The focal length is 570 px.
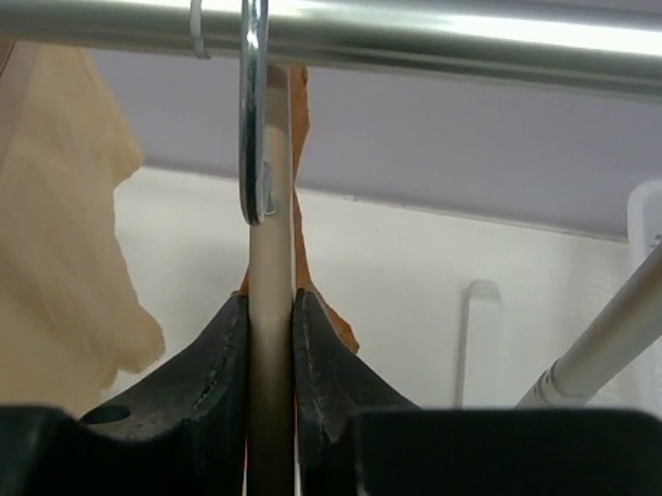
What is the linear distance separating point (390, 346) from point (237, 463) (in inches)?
18.58

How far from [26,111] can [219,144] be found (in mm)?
345

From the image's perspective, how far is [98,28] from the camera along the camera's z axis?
0.12 metres

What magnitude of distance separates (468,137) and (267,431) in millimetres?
477

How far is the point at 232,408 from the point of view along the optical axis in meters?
0.09

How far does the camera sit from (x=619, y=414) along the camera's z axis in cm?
3.6

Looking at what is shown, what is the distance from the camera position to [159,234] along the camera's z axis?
61.6 centimetres

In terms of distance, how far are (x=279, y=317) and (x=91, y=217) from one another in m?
0.27

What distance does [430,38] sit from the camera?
114 millimetres

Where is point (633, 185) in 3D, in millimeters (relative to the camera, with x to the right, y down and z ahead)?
(291, -61, 563)

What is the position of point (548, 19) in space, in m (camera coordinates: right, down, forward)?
(0.043, -0.045, 0.113)

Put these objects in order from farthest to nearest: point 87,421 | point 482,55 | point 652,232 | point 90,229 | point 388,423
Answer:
point 652,232 > point 90,229 > point 482,55 > point 87,421 > point 388,423

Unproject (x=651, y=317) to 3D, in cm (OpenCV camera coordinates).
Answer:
(10.9, 2.4, 20.1)

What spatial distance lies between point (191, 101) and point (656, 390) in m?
0.52

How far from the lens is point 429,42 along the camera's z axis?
4.50 inches

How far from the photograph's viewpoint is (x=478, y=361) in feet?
1.79

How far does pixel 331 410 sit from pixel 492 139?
19.93 inches

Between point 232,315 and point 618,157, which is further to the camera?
point 618,157

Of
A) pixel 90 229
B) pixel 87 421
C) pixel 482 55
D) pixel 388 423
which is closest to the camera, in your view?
pixel 388 423

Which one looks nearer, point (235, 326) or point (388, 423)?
point (388, 423)

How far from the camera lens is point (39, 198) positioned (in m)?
0.29

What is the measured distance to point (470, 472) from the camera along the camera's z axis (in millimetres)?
33

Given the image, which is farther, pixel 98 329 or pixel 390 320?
pixel 390 320
